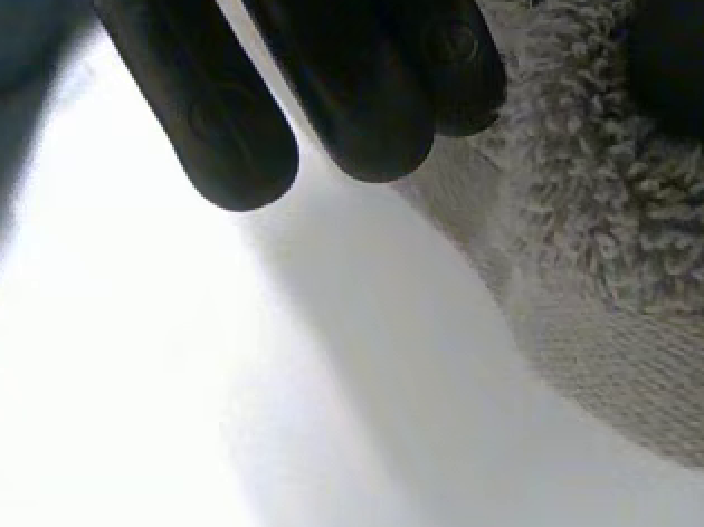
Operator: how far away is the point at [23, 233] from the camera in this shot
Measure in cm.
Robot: The point at [23, 233] sits about 25.2 cm away.
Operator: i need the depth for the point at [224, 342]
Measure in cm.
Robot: 22.6 cm, roughly.
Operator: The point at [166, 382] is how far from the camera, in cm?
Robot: 22.7 cm from the camera.
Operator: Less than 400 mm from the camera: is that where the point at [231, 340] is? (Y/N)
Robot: Y.
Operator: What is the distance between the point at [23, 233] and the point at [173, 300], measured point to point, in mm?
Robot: Around 51 mm, point to point.
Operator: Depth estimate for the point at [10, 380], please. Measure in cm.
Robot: Its depth is about 24.0 cm.
